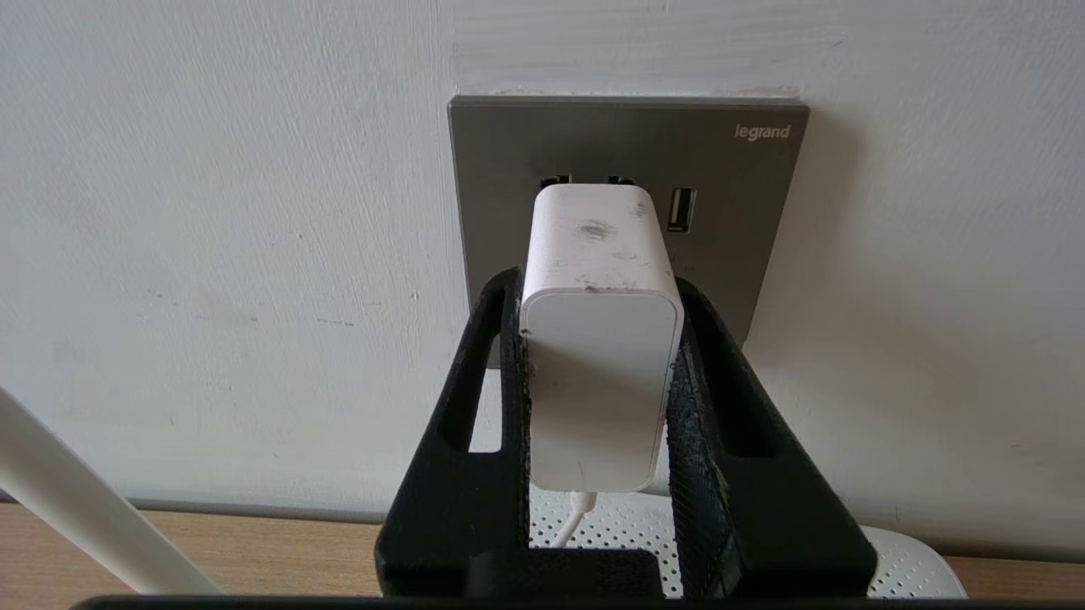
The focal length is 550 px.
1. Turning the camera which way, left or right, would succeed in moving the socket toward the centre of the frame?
right
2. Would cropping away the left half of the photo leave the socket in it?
yes
